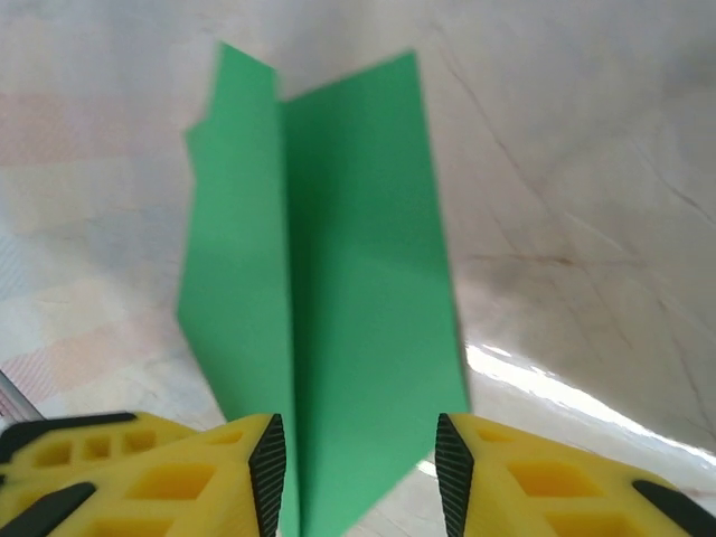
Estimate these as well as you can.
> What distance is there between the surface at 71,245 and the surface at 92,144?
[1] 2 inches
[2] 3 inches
[2] 3 inches
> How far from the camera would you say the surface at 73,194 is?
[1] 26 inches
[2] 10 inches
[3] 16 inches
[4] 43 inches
[2] 10 inches
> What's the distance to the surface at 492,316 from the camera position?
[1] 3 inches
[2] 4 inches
[2] 4 inches
